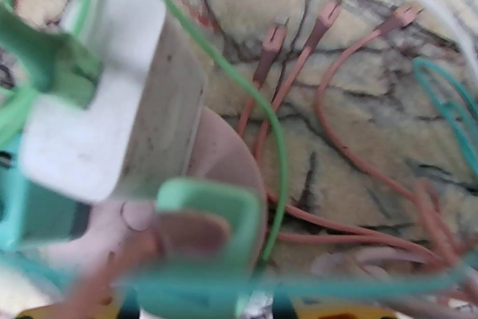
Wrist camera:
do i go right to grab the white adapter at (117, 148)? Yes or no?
no
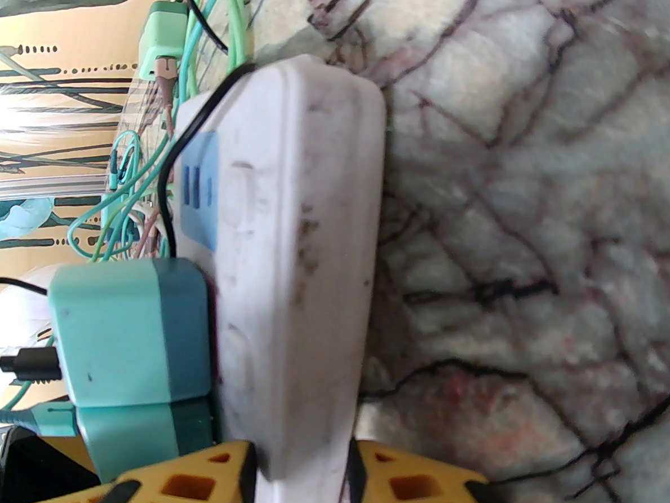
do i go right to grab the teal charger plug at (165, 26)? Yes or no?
no
